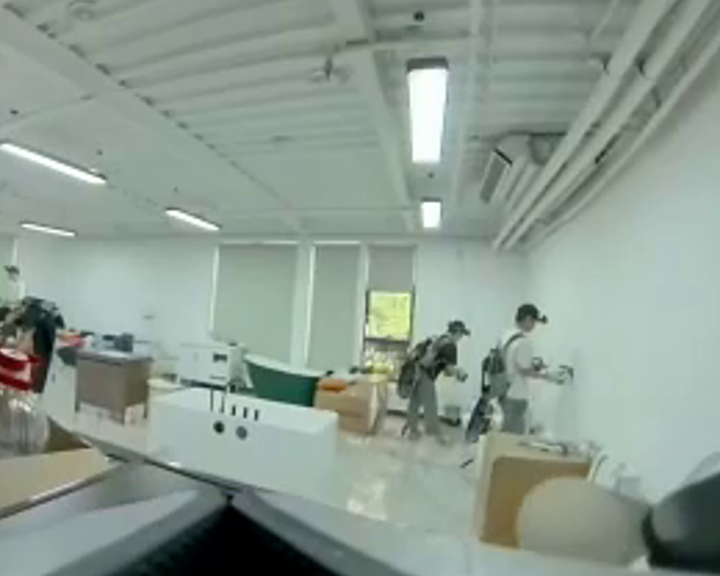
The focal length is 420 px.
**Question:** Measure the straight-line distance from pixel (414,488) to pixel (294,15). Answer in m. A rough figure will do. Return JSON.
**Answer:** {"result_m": 3.5}

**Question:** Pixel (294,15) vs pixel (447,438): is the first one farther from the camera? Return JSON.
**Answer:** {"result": false}

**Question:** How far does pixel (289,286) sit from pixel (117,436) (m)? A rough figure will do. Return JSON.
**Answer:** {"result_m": 2.6}

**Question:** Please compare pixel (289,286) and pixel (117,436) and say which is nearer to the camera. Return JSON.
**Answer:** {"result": "pixel (117,436)"}

